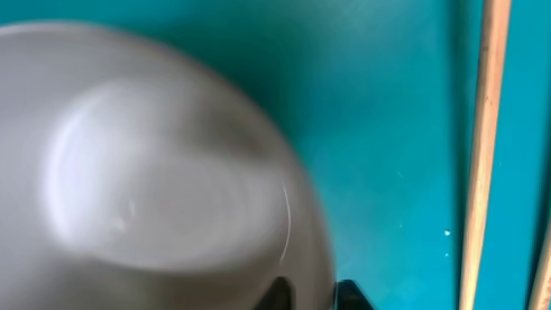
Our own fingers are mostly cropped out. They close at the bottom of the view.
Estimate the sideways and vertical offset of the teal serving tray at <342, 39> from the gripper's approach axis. Right by 1.0 cm, then up by 5.6 cm.
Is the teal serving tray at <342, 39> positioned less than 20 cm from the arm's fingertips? Yes.
